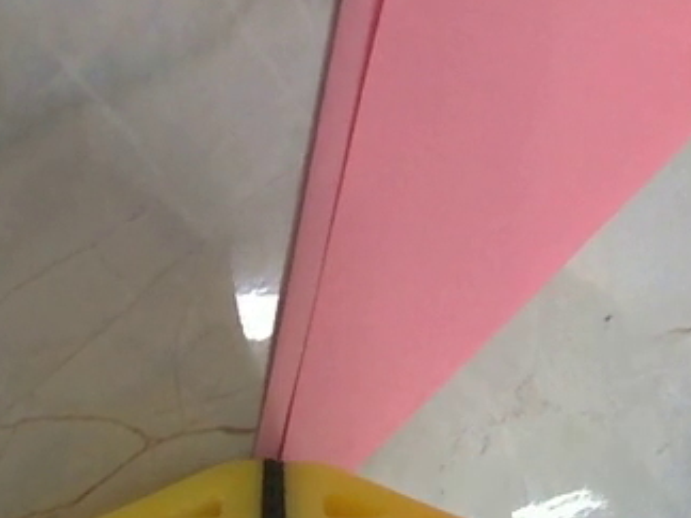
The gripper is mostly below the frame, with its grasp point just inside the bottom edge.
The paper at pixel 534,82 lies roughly 2 inches from the fingertips.
